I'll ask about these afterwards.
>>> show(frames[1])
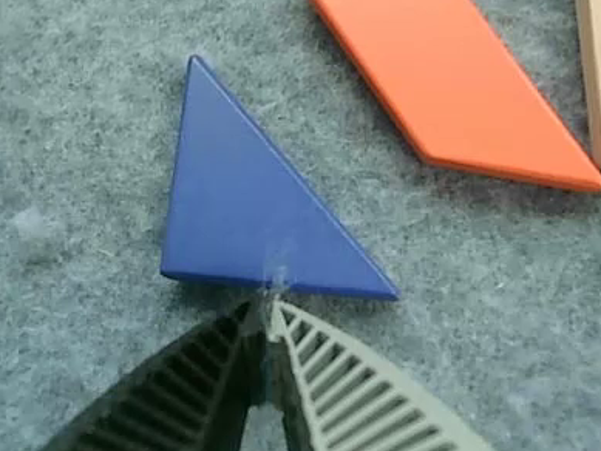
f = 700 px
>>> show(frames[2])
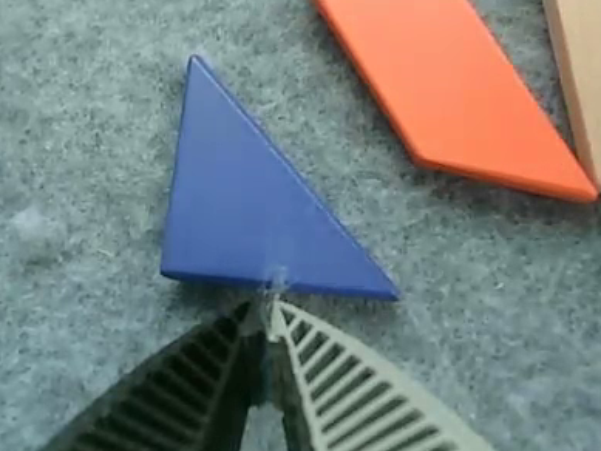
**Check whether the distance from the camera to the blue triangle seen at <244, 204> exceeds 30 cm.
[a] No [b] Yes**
a

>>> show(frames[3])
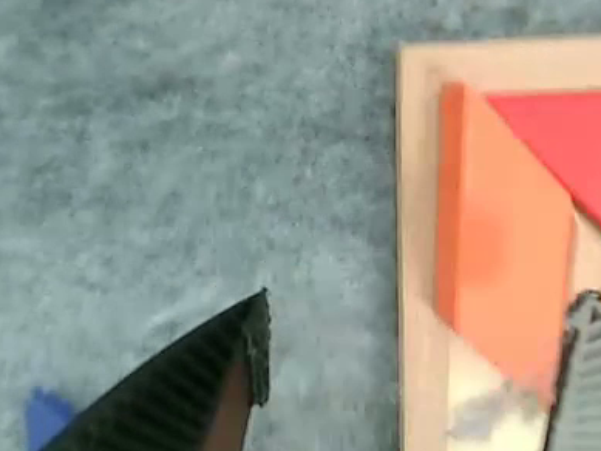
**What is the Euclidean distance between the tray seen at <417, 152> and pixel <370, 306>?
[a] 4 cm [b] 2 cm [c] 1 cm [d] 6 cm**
a

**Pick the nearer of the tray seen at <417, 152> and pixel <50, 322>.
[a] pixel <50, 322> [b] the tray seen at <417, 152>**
b

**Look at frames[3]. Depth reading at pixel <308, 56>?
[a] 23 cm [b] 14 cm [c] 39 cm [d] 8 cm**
b

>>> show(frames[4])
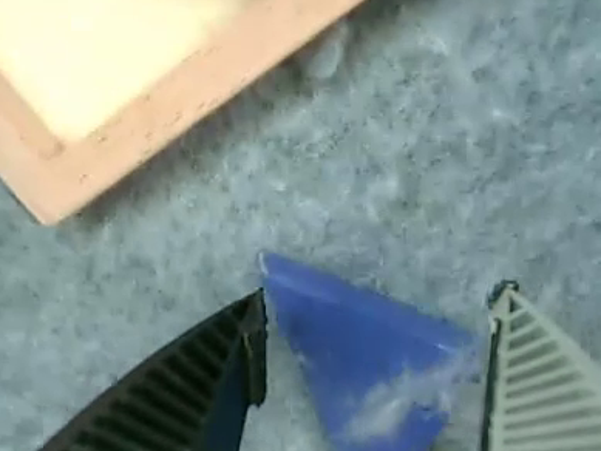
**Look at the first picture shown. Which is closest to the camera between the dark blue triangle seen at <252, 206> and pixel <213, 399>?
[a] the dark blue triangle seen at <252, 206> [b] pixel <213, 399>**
b

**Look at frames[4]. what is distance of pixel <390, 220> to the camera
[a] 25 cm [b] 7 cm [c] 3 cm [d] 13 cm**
d

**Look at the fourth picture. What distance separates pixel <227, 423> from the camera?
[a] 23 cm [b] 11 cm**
b

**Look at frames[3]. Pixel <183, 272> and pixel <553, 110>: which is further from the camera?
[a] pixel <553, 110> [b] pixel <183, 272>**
b

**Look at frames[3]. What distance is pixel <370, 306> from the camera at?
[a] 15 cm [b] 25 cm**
a

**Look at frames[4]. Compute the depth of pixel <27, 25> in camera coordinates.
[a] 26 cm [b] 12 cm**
b

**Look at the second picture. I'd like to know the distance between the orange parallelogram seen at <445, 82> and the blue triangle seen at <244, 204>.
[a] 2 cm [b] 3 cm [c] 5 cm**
c

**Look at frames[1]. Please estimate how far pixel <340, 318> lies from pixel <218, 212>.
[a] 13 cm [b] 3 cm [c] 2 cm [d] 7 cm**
b

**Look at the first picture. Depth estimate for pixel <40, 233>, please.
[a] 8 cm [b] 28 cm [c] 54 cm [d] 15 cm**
d

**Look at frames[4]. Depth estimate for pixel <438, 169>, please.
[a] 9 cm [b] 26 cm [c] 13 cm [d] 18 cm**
c

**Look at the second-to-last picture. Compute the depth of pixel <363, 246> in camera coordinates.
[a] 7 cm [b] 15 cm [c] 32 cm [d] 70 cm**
b

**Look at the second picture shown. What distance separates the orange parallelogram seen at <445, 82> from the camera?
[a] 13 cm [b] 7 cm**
a

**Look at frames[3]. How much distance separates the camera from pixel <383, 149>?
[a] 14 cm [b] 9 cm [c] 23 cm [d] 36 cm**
a

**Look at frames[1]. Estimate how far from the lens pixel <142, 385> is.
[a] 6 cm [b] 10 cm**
b

